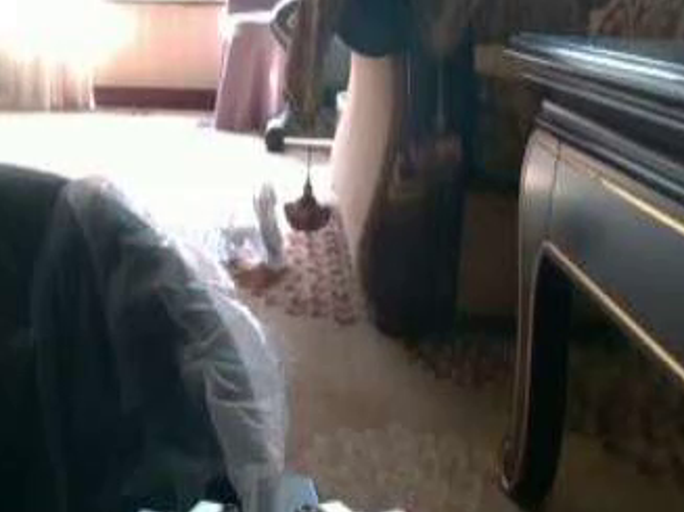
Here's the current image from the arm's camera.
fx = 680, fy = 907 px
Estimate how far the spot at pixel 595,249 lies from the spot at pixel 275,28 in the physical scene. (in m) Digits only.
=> 2.36
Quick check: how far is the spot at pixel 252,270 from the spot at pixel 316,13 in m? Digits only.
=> 0.60
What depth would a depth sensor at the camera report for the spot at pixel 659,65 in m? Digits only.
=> 0.65
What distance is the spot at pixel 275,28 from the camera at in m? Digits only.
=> 3.00
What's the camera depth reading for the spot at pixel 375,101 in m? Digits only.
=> 1.46
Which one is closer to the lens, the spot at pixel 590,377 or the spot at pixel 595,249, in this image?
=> spot at pixel 595,249
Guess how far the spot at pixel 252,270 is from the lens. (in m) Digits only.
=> 1.76
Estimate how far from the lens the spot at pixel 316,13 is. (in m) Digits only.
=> 1.34
